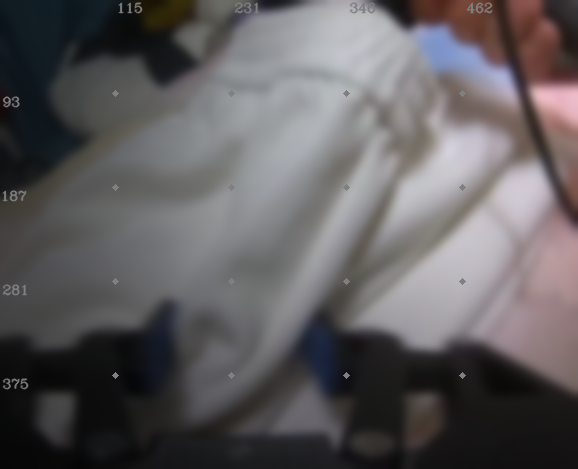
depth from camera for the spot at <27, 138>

~53.7 inches

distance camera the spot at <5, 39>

~47.7 inches

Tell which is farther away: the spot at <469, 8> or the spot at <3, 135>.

the spot at <3, 135>

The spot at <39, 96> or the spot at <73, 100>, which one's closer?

the spot at <73, 100>

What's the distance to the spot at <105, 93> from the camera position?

~41.6 inches

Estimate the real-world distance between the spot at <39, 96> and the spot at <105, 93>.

~19.4 inches

